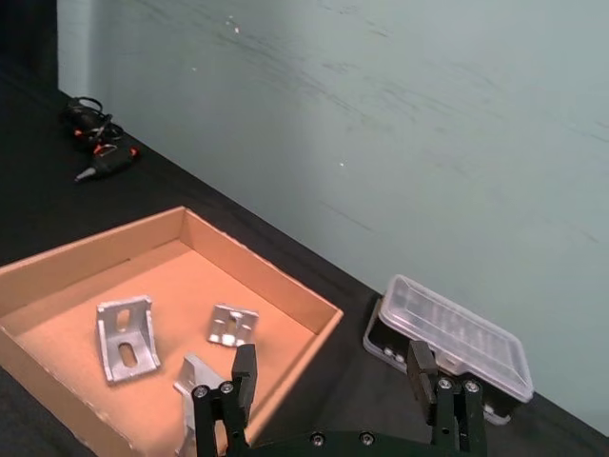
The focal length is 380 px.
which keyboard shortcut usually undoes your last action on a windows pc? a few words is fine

ctrl + z

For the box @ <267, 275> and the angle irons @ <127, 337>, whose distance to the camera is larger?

The box.

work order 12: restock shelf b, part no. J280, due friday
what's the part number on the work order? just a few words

part no. J280

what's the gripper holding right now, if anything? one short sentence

it isn't holding anything, its jaws are open and empty.

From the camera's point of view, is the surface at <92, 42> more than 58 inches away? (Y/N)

N.

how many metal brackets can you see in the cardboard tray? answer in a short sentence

there are three metal brackets in the tray.

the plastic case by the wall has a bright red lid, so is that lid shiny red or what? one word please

clear

